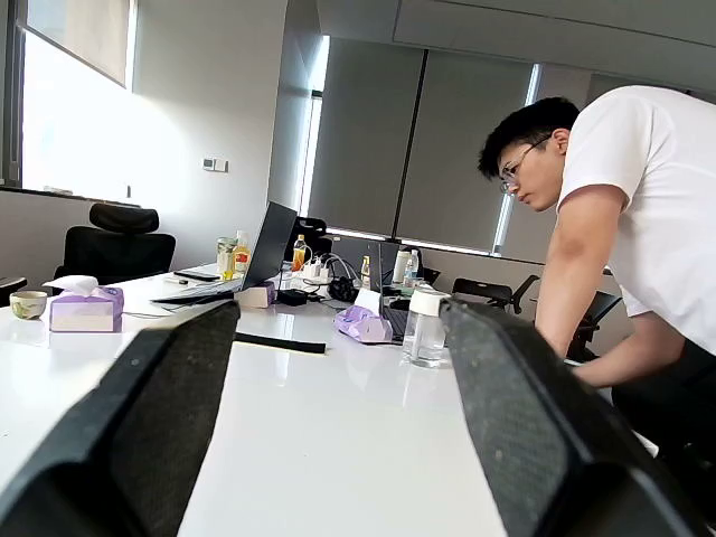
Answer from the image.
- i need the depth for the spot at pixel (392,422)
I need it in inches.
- 17.9 inches
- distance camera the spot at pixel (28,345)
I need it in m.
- 0.520 meters
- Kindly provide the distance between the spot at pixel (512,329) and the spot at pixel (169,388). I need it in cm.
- 7.1 centimeters
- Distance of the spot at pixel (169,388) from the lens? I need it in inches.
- 2.7 inches
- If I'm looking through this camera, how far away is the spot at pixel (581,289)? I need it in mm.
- 556 millimeters
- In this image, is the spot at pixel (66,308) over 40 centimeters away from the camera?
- yes
